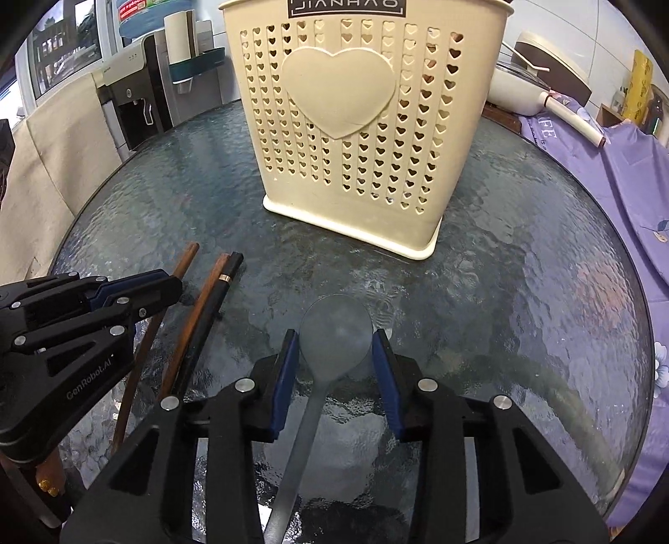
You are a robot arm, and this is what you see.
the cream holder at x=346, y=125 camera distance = 11.3 centimetres.
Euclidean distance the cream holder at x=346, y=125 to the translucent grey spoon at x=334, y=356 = 11.8 centimetres.
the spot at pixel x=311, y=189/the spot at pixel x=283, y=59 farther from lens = The spot at pixel x=311, y=189.
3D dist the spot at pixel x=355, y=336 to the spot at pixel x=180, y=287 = 10.2 centimetres.
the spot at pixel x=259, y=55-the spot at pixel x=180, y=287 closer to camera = The spot at pixel x=259, y=55.
